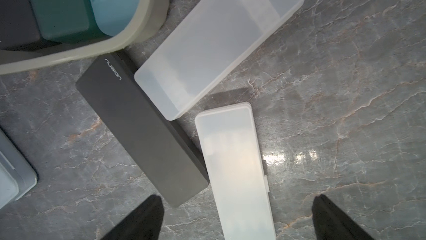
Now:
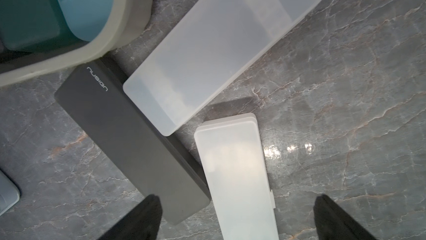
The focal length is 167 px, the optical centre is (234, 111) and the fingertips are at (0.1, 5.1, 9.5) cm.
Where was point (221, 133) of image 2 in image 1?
[219, 119]
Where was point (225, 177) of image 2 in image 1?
[223, 163]
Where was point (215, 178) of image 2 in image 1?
[214, 164]
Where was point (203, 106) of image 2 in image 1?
[203, 94]
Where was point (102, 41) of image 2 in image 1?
[125, 35]
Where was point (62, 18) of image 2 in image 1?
[91, 16]
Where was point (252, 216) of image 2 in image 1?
[249, 203]
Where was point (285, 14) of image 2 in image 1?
[274, 12]
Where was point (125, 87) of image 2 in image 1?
[135, 76]
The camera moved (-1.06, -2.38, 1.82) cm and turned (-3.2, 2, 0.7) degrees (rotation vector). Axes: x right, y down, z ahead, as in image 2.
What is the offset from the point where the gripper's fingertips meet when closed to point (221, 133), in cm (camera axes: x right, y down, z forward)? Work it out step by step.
In image 1: (219, 119)
Lens distortion: small
With the camera's turn undone = (219, 119) rotated by (3.2, -2, -0.7) degrees = (213, 110)
Shift in y = 110 - 133 = -23 px
Pixels from centre = 110 - 111 = -1 px
Depth = (focal length · move down - pixels from centre · move ahead) / shift = (167 · (-2.38) - (-1) · 1.82) / (-23) = (-397.46 - (-1.82)) / (-23) = -395.64 / (-23) = 17.2 cm
Right of the camera ≈ -1.4 cm
Down from the camera ≈ 2.1 cm
Offset = (right, down, depth) - fingertips = (-1.4, 2.1, 17.2) - (0.1, 5.1, 9.5) = (-1.5, -3.0, 7.7) cm
Is that point where the fingertips would close? no
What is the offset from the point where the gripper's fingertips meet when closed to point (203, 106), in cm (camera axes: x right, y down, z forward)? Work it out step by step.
In image 1: (203, 94)
Lens distortion: small
With the camera's turn undone = (203, 94) rotated by (3.2, -2, -0.7) degrees = (196, 85)
Shift in y = 85 - 106 = -21 px
Pixels from centre = 85 - 111 = -26 px
Depth = (focal length · move down - pixels from centre · move ahead) / shift = (167 · (-2.38) - (-26) · 1.82) / (-21) = (-397.46 - (-47.32)) / (-21) = -350.14 / (-21) = 16.7 cm
Right of the camera = (x - centre x) · depth / focal length = (203 - 234) · 16.7 / 167 = -3.1 cm
Down from the camera = (y - centre y) · depth / focal length = (106 - 111) · 16.7 / 167 = -0.5 cm
Offset = (right, down, depth) - fingertips = (-3.1, -0.5, 16.7) - (0.1, 5.1, 9.5) = (-3.2, -5.6, 7.2) cm
Is that point where the fingertips would close? no
